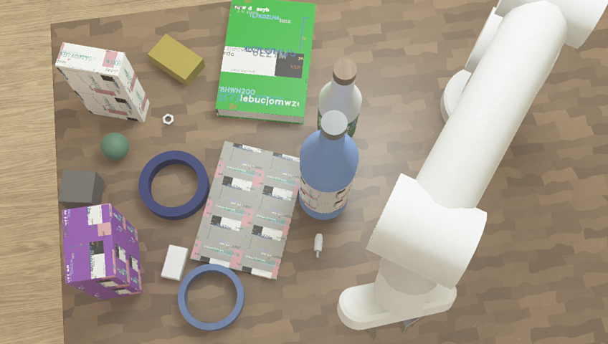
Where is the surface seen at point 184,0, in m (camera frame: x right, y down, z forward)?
(-0.386, -0.556, 2.186)

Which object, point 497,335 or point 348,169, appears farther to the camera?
point 497,335

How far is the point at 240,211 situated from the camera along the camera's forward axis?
1022mm

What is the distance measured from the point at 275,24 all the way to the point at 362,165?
0.271 meters

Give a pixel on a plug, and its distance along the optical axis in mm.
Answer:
(317,244), 1006 mm

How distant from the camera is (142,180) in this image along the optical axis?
3.347 ft

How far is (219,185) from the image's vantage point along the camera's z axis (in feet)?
3.392

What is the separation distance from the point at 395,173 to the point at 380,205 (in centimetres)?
5.7

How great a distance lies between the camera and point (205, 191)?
40.01 inches

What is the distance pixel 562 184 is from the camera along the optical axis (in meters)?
1.052

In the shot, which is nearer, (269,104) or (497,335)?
(497,335)

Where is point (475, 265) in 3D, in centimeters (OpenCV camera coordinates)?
(25.7, 14.0, 101.1)

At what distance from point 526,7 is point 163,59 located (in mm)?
586

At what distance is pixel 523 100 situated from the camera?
0.708m

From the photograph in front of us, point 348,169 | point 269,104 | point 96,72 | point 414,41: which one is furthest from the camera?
point 414,41

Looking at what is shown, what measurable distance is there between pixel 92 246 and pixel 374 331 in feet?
1.208

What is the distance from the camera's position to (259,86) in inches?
41.82

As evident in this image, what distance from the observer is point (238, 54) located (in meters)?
1.079
